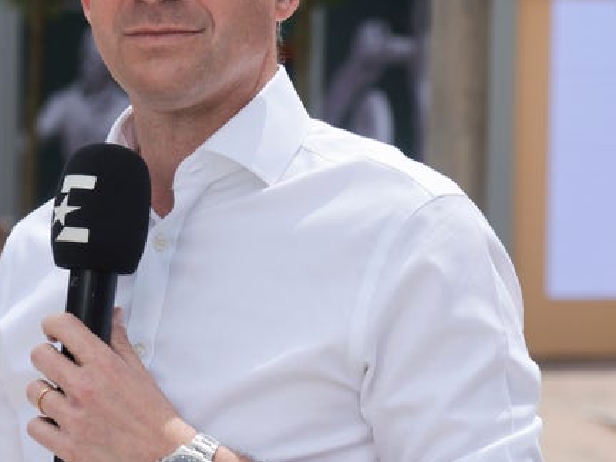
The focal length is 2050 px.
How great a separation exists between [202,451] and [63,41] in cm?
2482

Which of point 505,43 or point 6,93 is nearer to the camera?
point 505,43

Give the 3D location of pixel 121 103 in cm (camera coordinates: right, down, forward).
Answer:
(-223, -153, 2449)

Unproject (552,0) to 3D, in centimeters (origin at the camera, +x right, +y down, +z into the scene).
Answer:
(210, -198, 1774)

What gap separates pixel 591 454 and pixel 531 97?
582 cm

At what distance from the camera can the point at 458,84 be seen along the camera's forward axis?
23.7 ft

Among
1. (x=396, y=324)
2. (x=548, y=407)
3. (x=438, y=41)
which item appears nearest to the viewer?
(x=396, y=324)

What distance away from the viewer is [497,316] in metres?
2.03

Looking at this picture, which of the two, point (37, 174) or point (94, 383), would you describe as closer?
point (94, 383)

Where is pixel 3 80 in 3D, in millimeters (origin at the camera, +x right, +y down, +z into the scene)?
(-4175, -2069, 28034)

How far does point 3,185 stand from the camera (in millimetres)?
28347

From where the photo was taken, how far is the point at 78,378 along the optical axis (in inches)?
81.2

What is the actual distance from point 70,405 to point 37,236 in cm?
38

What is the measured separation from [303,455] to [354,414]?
7 cm

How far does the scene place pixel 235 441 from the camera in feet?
6.91

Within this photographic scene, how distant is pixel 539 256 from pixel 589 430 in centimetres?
469

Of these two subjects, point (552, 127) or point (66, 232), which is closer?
point (66, 232)

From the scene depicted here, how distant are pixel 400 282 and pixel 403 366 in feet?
0.27

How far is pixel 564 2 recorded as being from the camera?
58.2 feet

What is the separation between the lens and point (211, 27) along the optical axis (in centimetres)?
219

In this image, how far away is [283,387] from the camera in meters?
2.09

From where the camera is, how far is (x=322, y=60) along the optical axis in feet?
65.9

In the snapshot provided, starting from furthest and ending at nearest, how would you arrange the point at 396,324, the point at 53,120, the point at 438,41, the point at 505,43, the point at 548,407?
the point at 53,120
the point at 505,43
the point at 548,407
the point at 438,41
the point at 396,324
